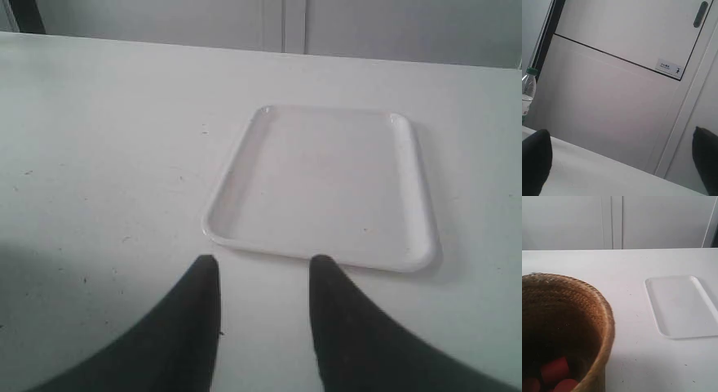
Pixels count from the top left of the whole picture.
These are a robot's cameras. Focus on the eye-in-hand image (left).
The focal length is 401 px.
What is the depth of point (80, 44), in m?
0.767
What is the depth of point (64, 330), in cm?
27.2
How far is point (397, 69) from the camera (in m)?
0.606
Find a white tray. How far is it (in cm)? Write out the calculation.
Position in the image: (322, 188)
Edges: (227, 169), (427, 197)
Size in the image = √((427 - 227)² + (197 - 169)²) = 202 px
Real size ≈ 19.1 cm
Depth = focal length × real size / size in the image = 401 × 19.1 / 202 = 37.9 cm
